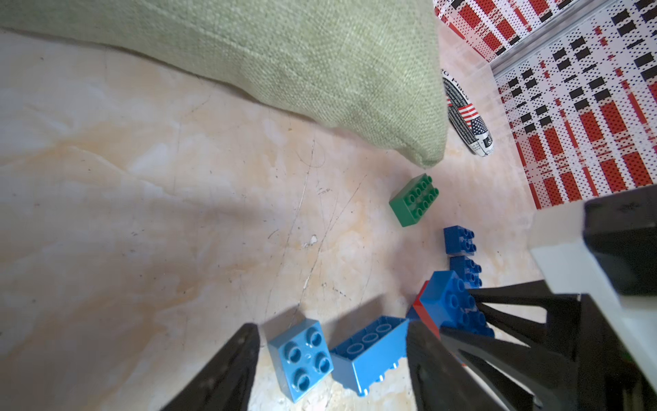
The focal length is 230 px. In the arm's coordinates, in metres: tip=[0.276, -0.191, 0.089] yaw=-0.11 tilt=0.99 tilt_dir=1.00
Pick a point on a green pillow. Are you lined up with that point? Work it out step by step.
Green pillow: at (248, 52)
Where the gripper would land if lowered straight down: (266, 321)
Offset right in the picture ≈ -0.050 m
Offset up in the picture ≈ 0.113 m
Picture right, in the arm's axes = (cos(yaw), sin(yaw)) = (cos(-0.11), sin(-0.11)) = (0.994, -0.110)
Picture up, in the arm's axes = (-sin(yaw), cos(yaw)) = (0.110, 0.994)
Move = offset right × picture right + offset up × picture up = -0.050 × (0.994, -0.110) + 0.113 × (0.110, 0.994) = (-0.037, 0.118) m
New position = tip + move = (0.276, -0.191) + (-0.037, 0.118) = (0.239, -0.073) m
Distance to move = √((-0.037)² + 0.118²) = 0.124 m
Lined up (within 0.02 m)? 0.124 ≥ 0.02, so no
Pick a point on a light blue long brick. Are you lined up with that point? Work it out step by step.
Light blue long brick: at (369, 351)
Where the gripper would land if lowered straight down: (266, 321)
Offset right in the picture ≈ 0.064 m
Offset up in the picture ≈ -0.019 m
Picture right, in the arm's axes = (cos(yaw), sin(yaw)) = (cos(-0.11), sin(-0.11)) = (0.994, -0.110)
Picture up, in the arm's axes = (-sin(yaw), cos(yaw)) = (0.110, 0.994)
Move = offset right × picture right + offset up × picture up = 0.064 × (0.994, -0.110) + (-0.019) × (0.110, 0.994) = (0.062, -0.026) m
New position = tip + move = (0.276, -0.191) + (0.062, -0.026) = (0.338, -0.217) m
Distance to move = √(0.062² + (-0.026)²) = 0.067 m
Lined up (within 0.02 m)? 0.067 ≥ 0.02, so no
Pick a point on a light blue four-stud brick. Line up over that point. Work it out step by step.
Light blue four-stud brick: at (302, 359)
Where the gripper would land if lowered straight down: (266, 321)
Offset right in the picture ≈ 0.016 m
Offset up in the picture ≈ -0.019 m
Picture right, in the arm's axes = (cos(yaw), sin(yaw)) = (cos(-0.11), sin(-0.11)) = (0.994, -0.110)
Picture up, in the arm's axes = (-sin(yaw), cos(yaw)) = (0.110, 0.994)
Move = offset right × picture right + offset up × picture up = 0.016 × (0.994, -0.110) + (-0.019) × (0.110, 0.994) = (0.014, -0.021) m
New position = tip + move = (0.276, -0.191) + (0.014, -0.021) = (0.290, -0.212) m
Distance to move = √(0.014² + (-0.021)²) = 0.025 m
Already lined up (within 0.02 m)? 0.025 ≥ 0.02, so no
